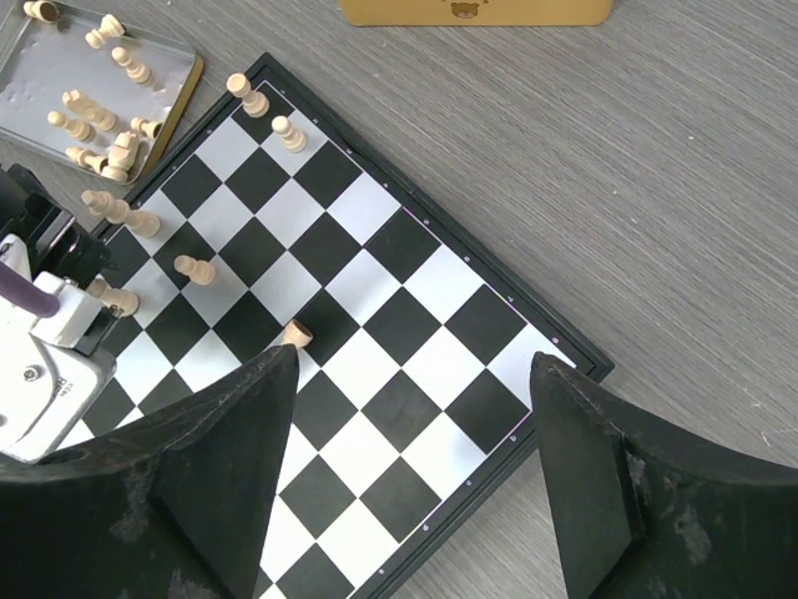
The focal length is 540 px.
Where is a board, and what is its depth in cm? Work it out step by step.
Pixel: (338, 252)
Opposite edges: (154, 236), (466, 516)
Span in pixels = √((466 − 154)² + (516 − 236)²) = 419 px
Actual span ≈ 27.5 cm
Distance from the camera = focal length × actual span / span in pixels = 540 × 27.5 / 419 = 35.4 cm
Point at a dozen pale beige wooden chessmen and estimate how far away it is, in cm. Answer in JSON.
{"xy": [253, 100], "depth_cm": 36.3}
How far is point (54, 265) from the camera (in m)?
0.223
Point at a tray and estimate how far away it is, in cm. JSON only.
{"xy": [41, 63], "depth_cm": 44.8}
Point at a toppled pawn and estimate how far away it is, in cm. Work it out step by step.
Pixel: (191, 267)
Opposite edges: (173, 264), (214, 276)
Span in pixels = √((214 − 173)² + (276 − 264)²) = 43 px
Actual span ≈ 2.7 cm
Distance from the camera = focal length × actual span / span in pixels = 540 × 2.7 / 43 = 33.9 cm
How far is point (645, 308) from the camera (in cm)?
32.2
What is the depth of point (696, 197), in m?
0.328
